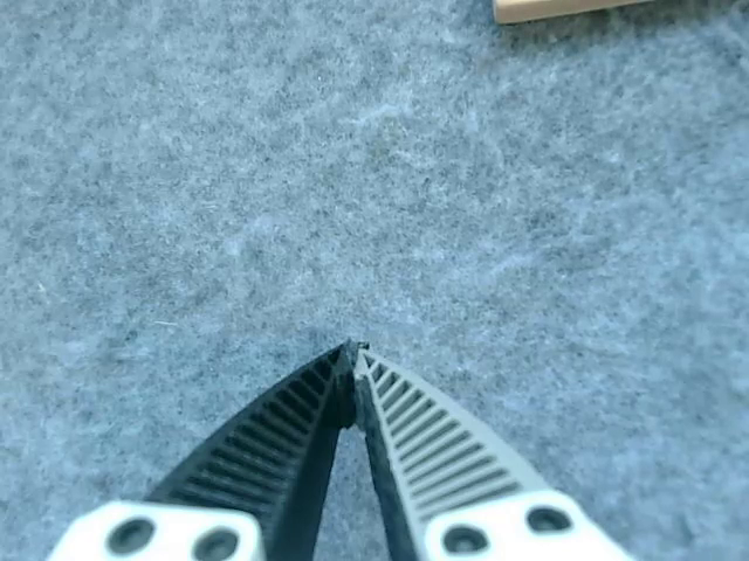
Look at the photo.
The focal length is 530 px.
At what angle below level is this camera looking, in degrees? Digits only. 78
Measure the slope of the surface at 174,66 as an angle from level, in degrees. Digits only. 0
